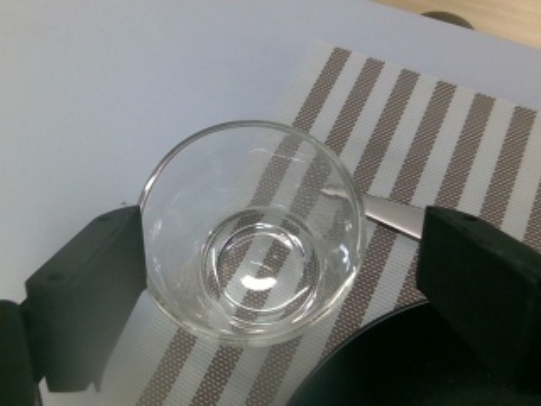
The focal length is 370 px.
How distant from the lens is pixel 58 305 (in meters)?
0.062

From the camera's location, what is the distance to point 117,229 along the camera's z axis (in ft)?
0.268

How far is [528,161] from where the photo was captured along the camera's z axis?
0.210 meters

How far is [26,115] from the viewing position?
0.235 metres

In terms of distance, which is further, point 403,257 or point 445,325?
point 403,257

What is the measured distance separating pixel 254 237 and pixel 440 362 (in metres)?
0.103

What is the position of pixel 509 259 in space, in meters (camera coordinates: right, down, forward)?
(0.045, 0.011, 0.072)

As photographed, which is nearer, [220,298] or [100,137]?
[220,298]

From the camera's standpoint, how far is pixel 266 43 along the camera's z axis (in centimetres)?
24.8

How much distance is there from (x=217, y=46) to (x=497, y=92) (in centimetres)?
17.8

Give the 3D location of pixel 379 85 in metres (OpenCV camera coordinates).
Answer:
(0.067, -0.073, 0.232)

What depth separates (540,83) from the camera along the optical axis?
228 millimetres

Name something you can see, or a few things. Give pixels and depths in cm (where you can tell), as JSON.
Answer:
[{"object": "striped placemat", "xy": [482, 144], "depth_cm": 21.5}, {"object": "dark plate", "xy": [362, 362], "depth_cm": 15.8}, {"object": "small clear glass", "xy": [252, 230]}]

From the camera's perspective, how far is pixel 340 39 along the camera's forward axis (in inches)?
9.68

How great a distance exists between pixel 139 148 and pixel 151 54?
73 millimetres

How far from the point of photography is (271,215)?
7.69 inches

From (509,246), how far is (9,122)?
280 millimetres
